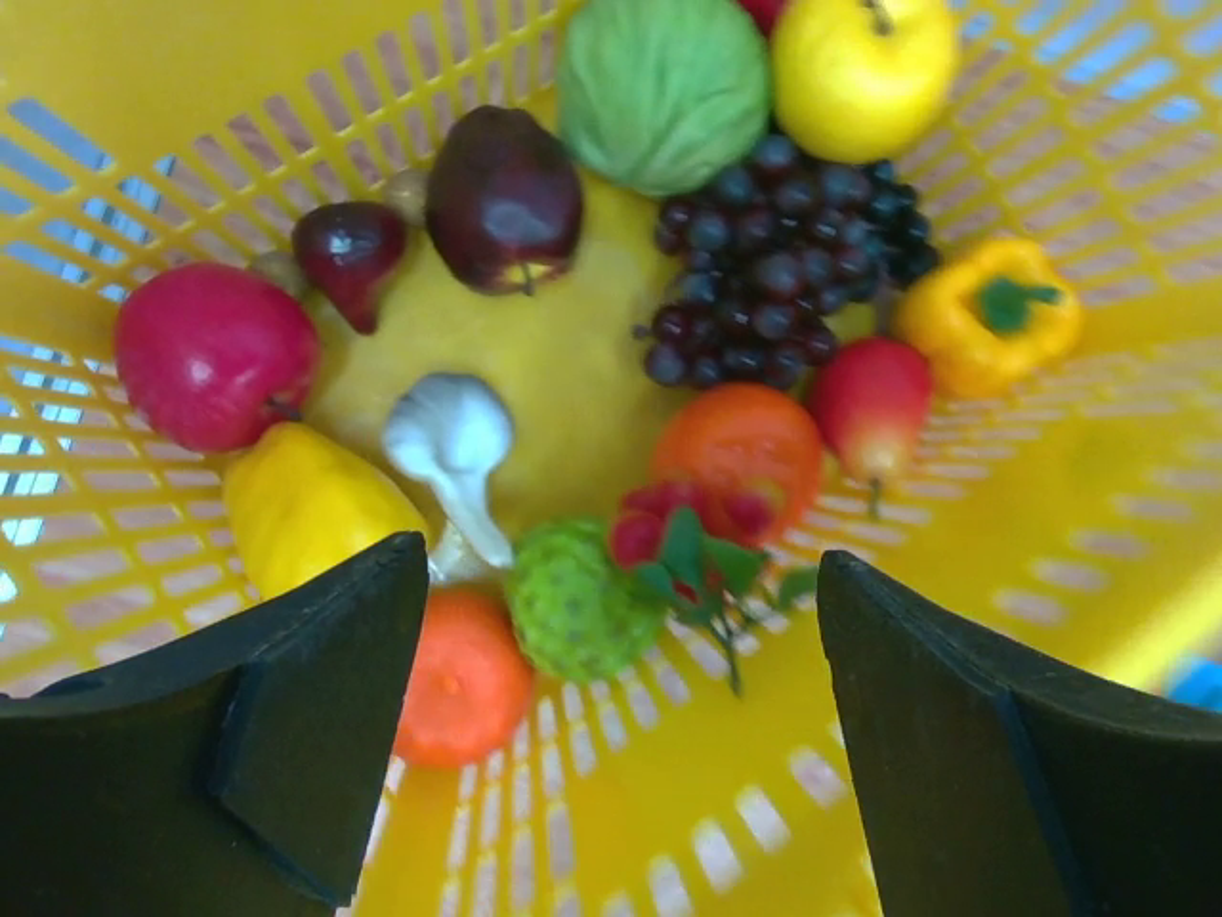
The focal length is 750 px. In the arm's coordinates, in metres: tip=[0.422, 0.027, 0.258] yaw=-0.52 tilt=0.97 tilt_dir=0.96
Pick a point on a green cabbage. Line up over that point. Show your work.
Green cabbage: at (663, 85)
Spot straight below the gripper: (567, 543)
Gap right in the picture ≈ 0.033 m
Gap up in the picture ≈ 0.192 m
Picture right, in the arm's axes = (cos(yaw), sin(yaw)) = (cos(-0.52), sin(-0.52)) = (0.868, -0.497)
Picture up, in the arm's axes = (-sin(yaw), cos(yaw)) = (0.497, 0.868)
Move = gap right × picture right + gap up × picture up = 0.033 × (0.868, -0.497) + 0.192 × (0.497, 0.868) = (0.124, 0.150) m
Goal = tip + move = (0.422, 0.027) + (0.124, 0.150) = (0.546, 0.177) m
Length of the move = √(0.124² + 0.150²) = 0.195 m
Already lined up (within 0.02 m)? 0.195 ≥ 0.02, so no
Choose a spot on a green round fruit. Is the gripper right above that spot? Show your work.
Green round fruit: at (583, 619)
Spot straight below the gripper: (567, 543)
Gap right in the picture ≈ 0.008 m
Gap up in the picture ≈ -0.031 m
Picture right, in the arm's axes = (cos(yaw), sin(yaw)) = (cos(-0.52), sin(-0.52)) = (0.868, -0.497)
Picture up, in the arm's axes = (-sin(yaw), cos(yaw)) = (0.497, 0.868)
Move = gap right × picture right + gap up × picture up = 0.008 × (0.868, -0.497) + (-0.031) × (0.497, 0.868) = (-0.008, -0.031) m
Goal = tip + move = (0.422, 0.027) + (-0.008, -0.031) = (0.414, -0.004) m
Length of the move = √((-0.008)² + (-0.031)²) = 0.032 m
Lined up (within 0.02 m)? 0.032 ≥ 0.02, so no
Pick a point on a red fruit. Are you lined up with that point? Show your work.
Red fruit: at (214, 344)
Spot straight below the gripper: (567, 543)
Gap right in the picture ≈ -0.144 m
Gap up in the picture ≈ 0.076 m
Picture right, in the arm's axes = (cos(yaw), sin(yaw)) = (cos(-0.52), sin(-0.52)) = (0.868, -0.497)
Picture up, in the arm's axes = (-sin(yaw), cos(yaw)) = (0.497, 0.868)
Move = gap right × picture right + gap up × picture up = -0.144 × (0.868, -0.497) + 0.076 × (0.497, 0.868) = (-0.087, 0.138) m
Goal = tip + move = (0.422, 0.027) + (-0.087, 0.138) = (0.335, 0.165) m
Length of the move = √((-0.087)² + 0.138²) = 0.163 m
Lined up (within 0.02 m)? 0.163 ≥ 0.02, so no
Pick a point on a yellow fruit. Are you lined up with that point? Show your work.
Yellow fruit: at (863, 67)
Spot straight below the gripper: (567, 543)
Gap right in the picture ≈ 0.115 m
Gap up in the picture ≈ 0.200 m
Picture right, in the arm's axes = (cos(yaw), sin(yaw)) = (cos(-0.52), sin(-0.52)) = (0.868, -0.497)
Picture up, in the arm's axes = (-sin(yaw), cos(yaw)) = (0.497, 0.868)
Move = gap right × picture right + gap up × picture up = 0.115 × (0.868, -0.497) + 0.200 × (0.497, 0.868) = (0.199, 0.116) m
Goal = tip + move = (0.422, 0.027) + (0.199, 0.116) = (0.621, 0.143) m
Length of the move = √(0.199² + 0.116²) = 0.230 m
Lined up (within 0.02 m)? 0.230 ≥ 0.02, so no
